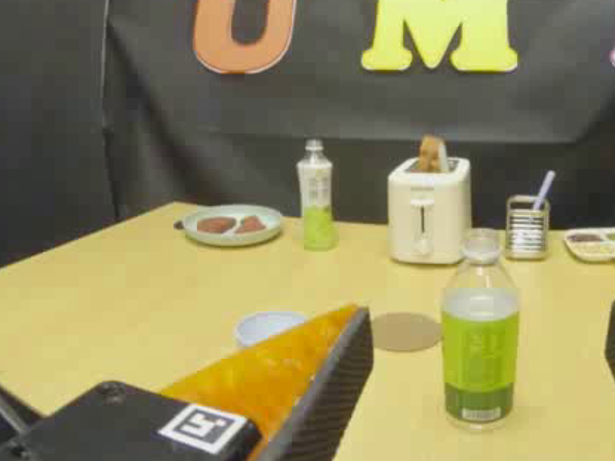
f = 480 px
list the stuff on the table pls Two bottles with green labels, a toaster, a divided plate of brown food, a small bowl, a round brown mat, a metal holder and another dish of food at the right.
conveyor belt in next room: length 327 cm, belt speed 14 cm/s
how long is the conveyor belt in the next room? The conveyor belt is 327 cm long.
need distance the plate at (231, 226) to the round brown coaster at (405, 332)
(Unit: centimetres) About 52.2 centimeters.
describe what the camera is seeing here A gripper is reaching over a yellowish table set with bottles, a toaster, plates of food and a few small items, in front of a dark backdrop with colorful letters.
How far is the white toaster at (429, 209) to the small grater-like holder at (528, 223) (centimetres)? About 18.6 centimeters.
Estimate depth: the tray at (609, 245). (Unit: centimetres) About 70.8 centimeters.
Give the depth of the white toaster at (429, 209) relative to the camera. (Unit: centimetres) About 75.2 centimeters.
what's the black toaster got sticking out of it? The toaster is actually white or cream, and it has what looks like bread sticking out of the top.
